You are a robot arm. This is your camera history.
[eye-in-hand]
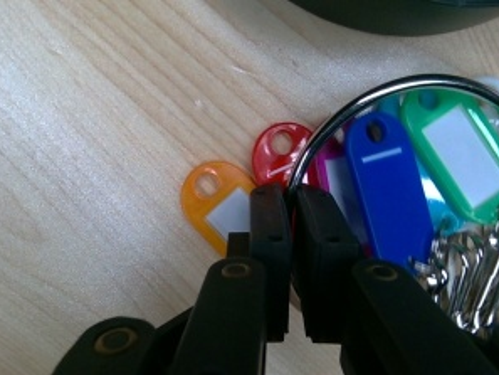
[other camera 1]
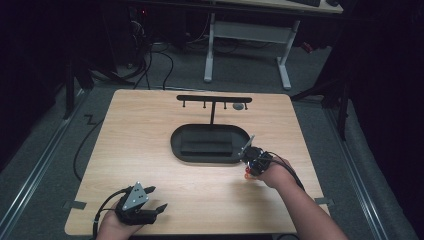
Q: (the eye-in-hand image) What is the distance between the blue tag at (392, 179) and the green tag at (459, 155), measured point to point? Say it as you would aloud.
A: Three centimetres
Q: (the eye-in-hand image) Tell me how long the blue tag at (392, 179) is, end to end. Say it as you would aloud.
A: Five centimetres
